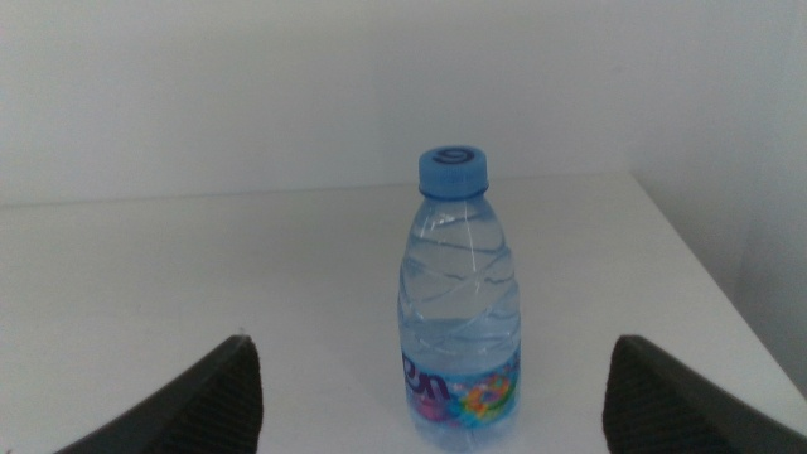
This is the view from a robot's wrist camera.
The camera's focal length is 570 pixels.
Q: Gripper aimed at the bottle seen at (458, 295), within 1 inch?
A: no
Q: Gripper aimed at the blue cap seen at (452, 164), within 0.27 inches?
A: no
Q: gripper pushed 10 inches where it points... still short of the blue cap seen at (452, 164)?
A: no
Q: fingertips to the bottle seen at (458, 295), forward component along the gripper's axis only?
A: 5.5 inches
